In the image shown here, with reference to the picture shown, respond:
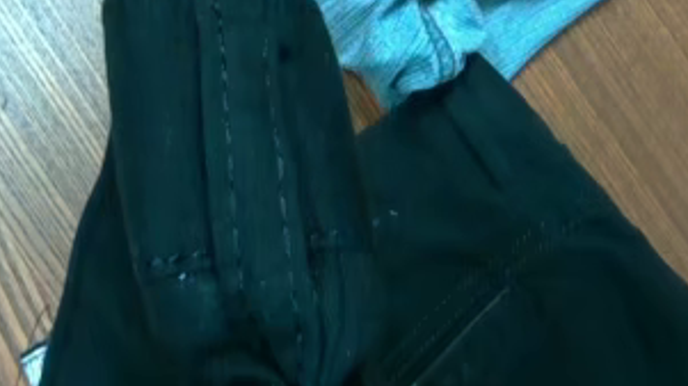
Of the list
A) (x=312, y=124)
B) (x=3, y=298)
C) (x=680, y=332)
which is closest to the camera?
(x=312, y=124)

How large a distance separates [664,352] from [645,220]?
0.06m

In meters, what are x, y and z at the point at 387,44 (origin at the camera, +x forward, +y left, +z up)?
(0.277, -0.016, 0.056)

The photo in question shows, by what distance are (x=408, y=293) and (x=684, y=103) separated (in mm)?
188

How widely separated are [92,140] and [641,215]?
0.830ft

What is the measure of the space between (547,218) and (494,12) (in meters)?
0.10

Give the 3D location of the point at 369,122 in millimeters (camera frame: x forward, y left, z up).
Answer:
(321, -10, 31)

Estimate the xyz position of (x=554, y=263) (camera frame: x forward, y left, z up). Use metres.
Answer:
(0.317, -0.087, -0.029)

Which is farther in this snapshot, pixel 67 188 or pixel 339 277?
pixel 67 188

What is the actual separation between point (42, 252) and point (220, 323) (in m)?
0.20

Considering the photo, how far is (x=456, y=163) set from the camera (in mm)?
307

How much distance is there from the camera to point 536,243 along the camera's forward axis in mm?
314

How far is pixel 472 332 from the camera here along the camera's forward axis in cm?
30.7

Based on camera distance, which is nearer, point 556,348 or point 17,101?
point 17,101

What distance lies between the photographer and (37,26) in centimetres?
27.7

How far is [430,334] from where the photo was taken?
0.30 m

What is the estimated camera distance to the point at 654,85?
37.7cm

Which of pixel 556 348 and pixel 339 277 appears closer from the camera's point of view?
pixel 339 277

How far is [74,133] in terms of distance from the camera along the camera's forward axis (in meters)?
0.28

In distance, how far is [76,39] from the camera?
0.28 metres

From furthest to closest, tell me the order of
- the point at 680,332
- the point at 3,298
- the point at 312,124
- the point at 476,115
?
1. the point at 680,332
2. the point at 476,115
3. the point at 3,298
4. the point at 312,124

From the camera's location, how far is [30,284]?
26.5 cm

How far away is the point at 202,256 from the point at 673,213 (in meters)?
0.33
